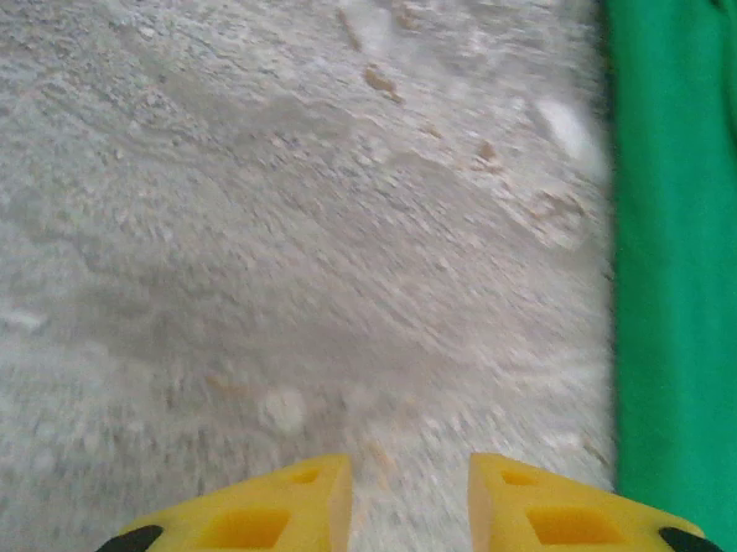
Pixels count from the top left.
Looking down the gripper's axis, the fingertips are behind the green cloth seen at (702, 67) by 4.0 in.
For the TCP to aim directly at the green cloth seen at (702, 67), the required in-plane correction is 3.7 in to the right and 2.8 in up.
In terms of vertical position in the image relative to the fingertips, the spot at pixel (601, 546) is further down.
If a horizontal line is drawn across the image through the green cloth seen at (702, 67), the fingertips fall below it.
